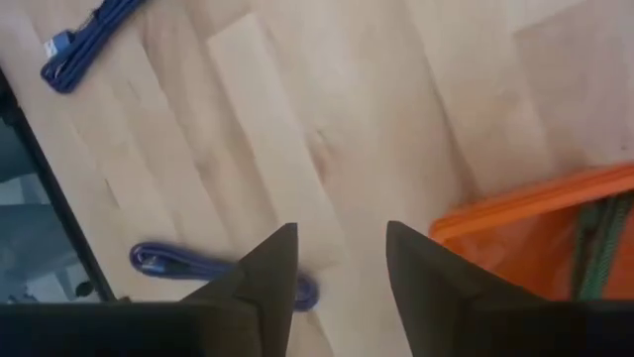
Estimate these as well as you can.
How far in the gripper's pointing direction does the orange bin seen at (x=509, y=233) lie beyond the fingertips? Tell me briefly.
8.1 cm in the pointing direction.

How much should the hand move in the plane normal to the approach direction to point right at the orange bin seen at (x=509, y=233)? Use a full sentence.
Move the gripper 11.3 cm to the right and 4.6 cm down.

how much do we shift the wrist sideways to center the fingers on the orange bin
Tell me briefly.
Looks like 11.3 cm to the right.

